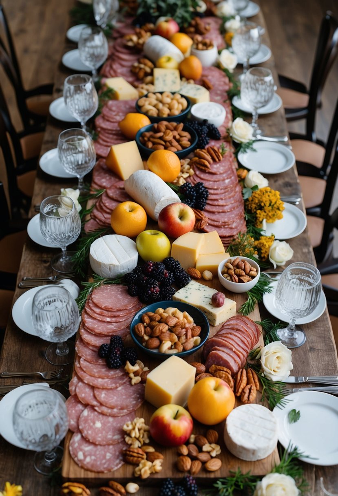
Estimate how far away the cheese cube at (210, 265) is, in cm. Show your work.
Opposite edges: (196, 260), (229, 257)
Real size ≈ 12.7 cm
Apparent size = √((229 - 196)² + (260 - 257)²) = 33 px
Focal length ≈ 530 px
Depth = focal length × real size / apparent size = 530 × 12.7 / 33 = 204.0 cm
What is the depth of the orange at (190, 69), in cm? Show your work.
Opposite edges: (191, 55), (191, 79)
Real size ≈ 14.2 cm
Apparent size = 79 - 55 = 24 px
Depth = focal length × real size / apparent size = 530 × 14.2 / 24 = 313.6 cm
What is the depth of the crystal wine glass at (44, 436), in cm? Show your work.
Opposite edges: (32, 389), (53, 471)
Real size ≈ 22.1 cm
Apparent size = √((53 - 32)² + (471 - 389)²) = 85 px
Depth = focal length × real size / apparent size = 530 × 22.1 / 85 = 137.8 cm
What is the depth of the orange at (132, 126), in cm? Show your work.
Opposite edges: (123, 134), (144, 115)
Real size ≈ 14.4 cm
Apparent size = √((144 - 123)² + (134 - 115)²) = 28 px
Depth = focal length × real size / apparent size = 530 × 14.4 / 28 = 272.6 cm
